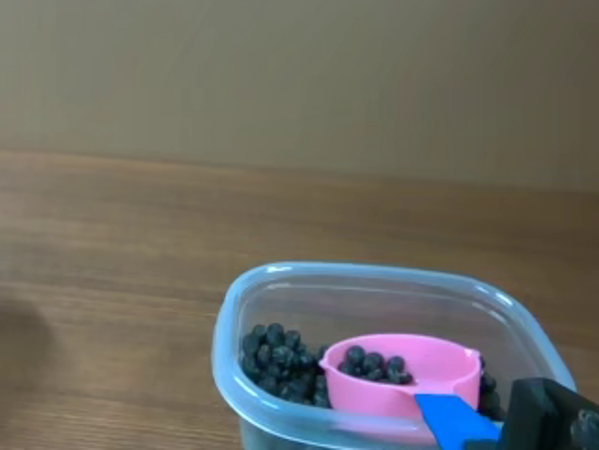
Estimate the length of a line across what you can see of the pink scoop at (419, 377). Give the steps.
Physical size ≈ 7.0 cm
Edges: (327, 377), (480, 377)
Size in the image = 480 - 327 = 153 px
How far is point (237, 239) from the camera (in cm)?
50.6
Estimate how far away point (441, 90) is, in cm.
59.1
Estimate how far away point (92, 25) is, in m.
0.585
